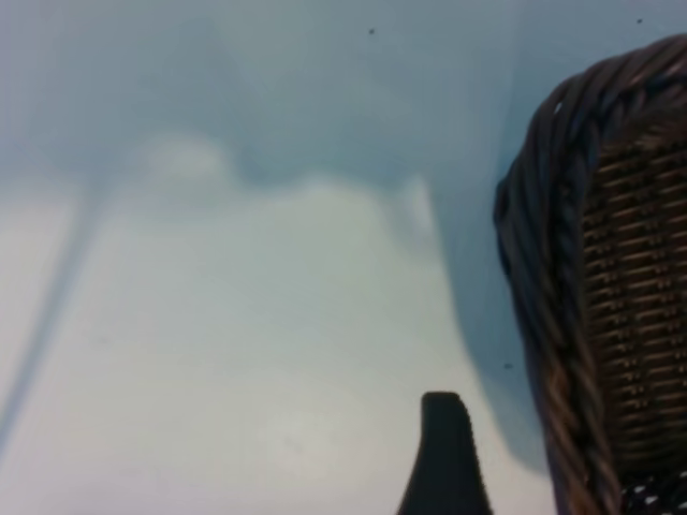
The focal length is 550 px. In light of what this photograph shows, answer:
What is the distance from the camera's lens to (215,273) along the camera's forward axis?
23.9 centimetres

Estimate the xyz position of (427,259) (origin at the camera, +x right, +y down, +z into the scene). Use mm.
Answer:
(34, 7, 245)

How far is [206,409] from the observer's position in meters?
0.24

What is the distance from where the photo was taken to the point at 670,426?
26.4 cm

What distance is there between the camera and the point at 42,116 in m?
0.23

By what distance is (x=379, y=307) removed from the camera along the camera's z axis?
0.25 meters

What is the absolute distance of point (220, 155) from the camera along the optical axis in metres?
0.23

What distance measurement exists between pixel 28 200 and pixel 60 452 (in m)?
0.11

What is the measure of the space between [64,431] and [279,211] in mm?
133

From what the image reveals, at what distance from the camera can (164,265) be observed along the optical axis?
237 millimetres

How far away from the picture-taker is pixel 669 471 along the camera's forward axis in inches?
10.47

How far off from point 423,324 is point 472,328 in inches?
0.90

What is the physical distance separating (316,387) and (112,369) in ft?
0.29

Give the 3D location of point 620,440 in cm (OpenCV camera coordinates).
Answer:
(12.7, 9.3, 26.3)

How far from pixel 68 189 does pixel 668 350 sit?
276mm

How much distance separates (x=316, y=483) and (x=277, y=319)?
0.258 ft

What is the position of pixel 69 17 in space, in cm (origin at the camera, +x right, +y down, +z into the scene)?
(-11.2, -9.0, 22.4)

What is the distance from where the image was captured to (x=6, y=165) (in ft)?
0.75
